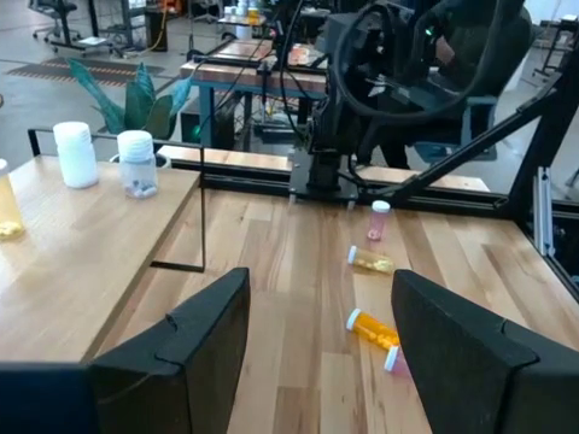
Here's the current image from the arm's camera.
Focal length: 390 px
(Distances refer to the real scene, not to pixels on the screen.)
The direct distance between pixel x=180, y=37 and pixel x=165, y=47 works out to 0.4 m.
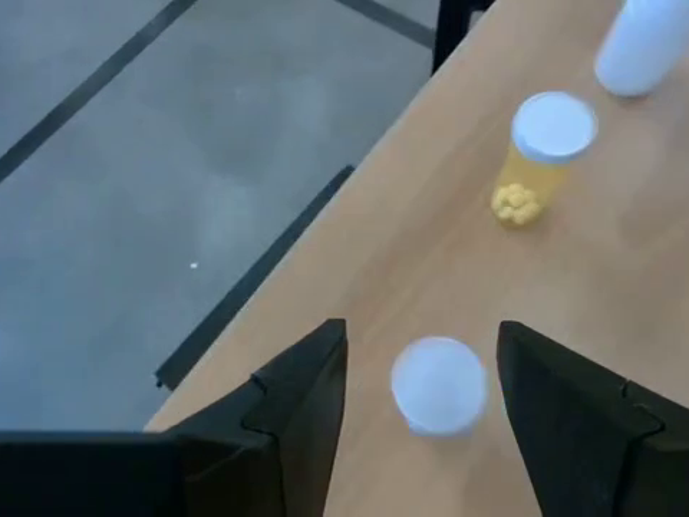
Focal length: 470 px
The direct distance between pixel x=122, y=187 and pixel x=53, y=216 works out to 0.2 m.
